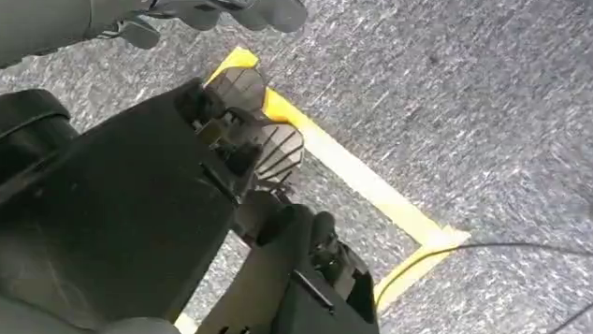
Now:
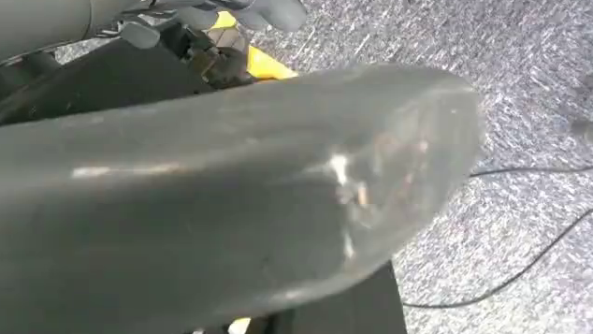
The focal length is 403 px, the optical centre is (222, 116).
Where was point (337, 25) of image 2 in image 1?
[357, 78]
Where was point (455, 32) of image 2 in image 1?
[476, 98]
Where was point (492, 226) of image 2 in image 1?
[497, 300]
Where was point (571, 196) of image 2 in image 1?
[584, 279]
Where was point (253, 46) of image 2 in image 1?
[270, 88]
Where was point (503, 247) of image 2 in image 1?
[507, 323]
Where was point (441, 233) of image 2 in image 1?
[443, 299]
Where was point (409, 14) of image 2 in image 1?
[431, 75]
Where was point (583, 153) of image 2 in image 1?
out of view
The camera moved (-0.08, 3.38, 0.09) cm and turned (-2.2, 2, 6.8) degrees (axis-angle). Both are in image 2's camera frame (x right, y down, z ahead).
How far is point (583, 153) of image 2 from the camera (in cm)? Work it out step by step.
Same point in image 1: out of view, so can't triangulate
Depth by eye ≈ 61.9 cm
